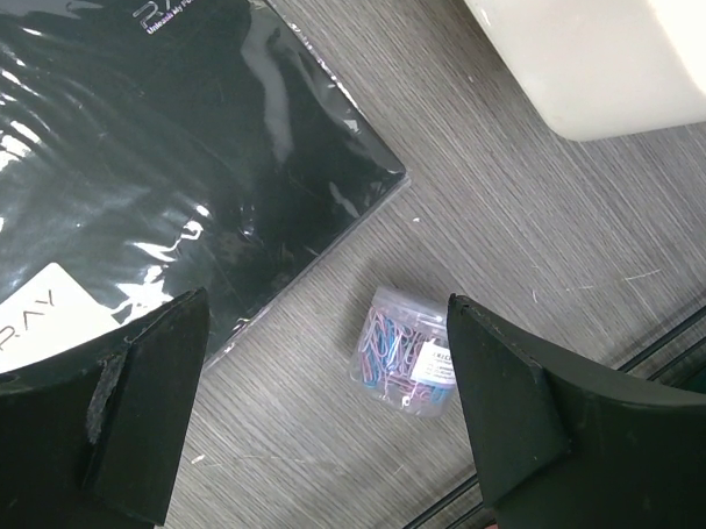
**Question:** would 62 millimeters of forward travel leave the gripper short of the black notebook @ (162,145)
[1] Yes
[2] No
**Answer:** 1

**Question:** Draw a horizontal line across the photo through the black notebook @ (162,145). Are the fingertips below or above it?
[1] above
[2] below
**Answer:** 2

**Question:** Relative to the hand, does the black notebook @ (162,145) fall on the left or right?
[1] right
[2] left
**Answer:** 2

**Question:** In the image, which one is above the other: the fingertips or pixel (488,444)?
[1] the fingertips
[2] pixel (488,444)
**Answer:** 1

